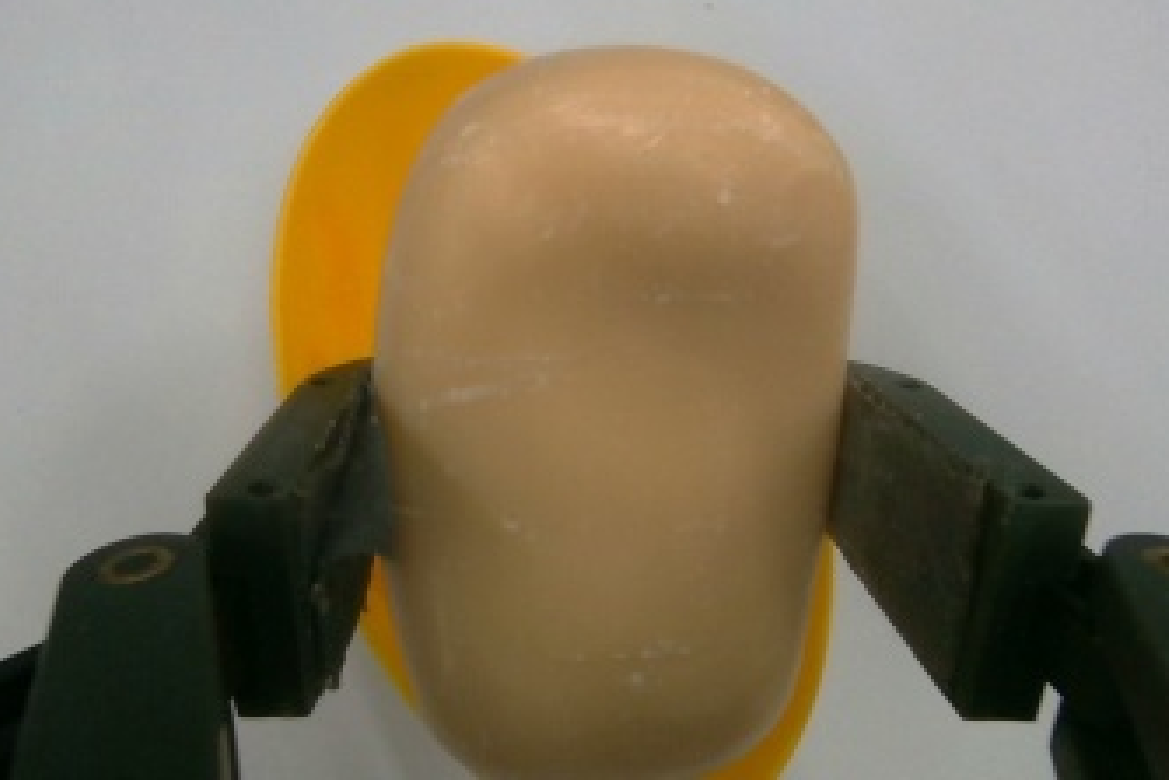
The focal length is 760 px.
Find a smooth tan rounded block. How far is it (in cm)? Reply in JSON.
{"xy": [621, 278], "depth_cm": 7.5}
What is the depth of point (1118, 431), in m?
0.179
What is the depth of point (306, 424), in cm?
7.9
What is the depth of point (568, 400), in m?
0.077
